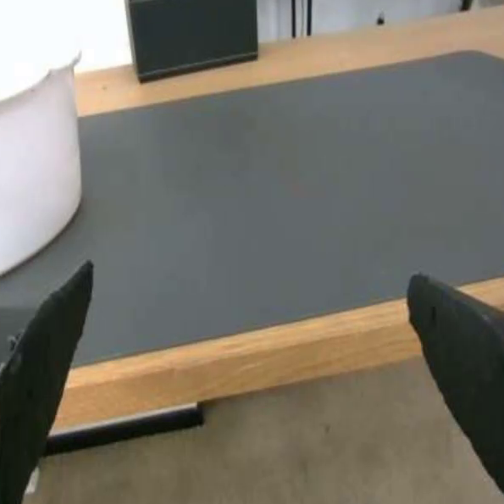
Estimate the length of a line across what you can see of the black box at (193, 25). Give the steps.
Actual size ~ 20.1 cm
Opposite edges: (131, 36), (256, 15)
Size in the image = sqrt((256 - 131)**2 + (36 - 15)**2) = 127 px
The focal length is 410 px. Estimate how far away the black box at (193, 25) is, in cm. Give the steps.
Distance from the camera = focal length * actual size / size in the image = 410 * 20.1 / 127 = 64.9 cm
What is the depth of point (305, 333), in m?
0.236
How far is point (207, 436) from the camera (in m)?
1.169
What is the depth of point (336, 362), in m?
0.245
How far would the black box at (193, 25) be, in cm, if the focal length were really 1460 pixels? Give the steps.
Distance from the camera = focal length * actual size / size in the image = 1460 * 20.1 / 127 = 231.1 cm
